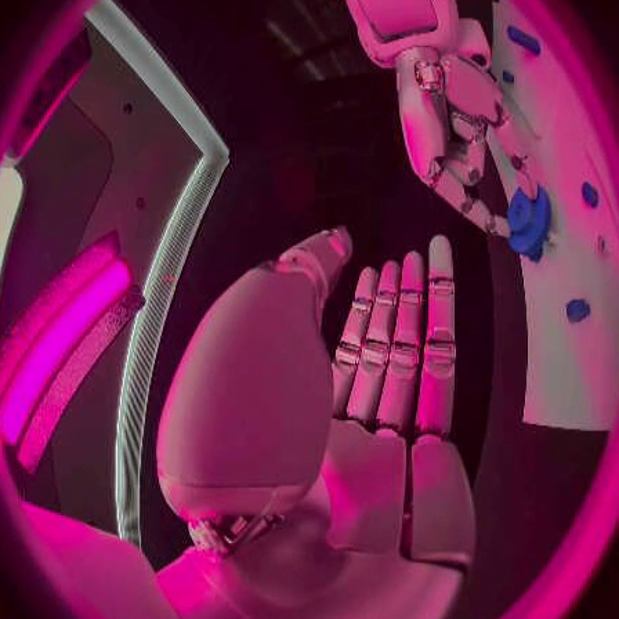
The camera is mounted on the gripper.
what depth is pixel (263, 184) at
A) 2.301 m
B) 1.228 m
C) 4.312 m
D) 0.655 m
B

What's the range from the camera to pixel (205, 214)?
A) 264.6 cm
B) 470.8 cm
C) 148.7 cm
C

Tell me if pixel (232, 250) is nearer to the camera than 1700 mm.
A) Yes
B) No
A

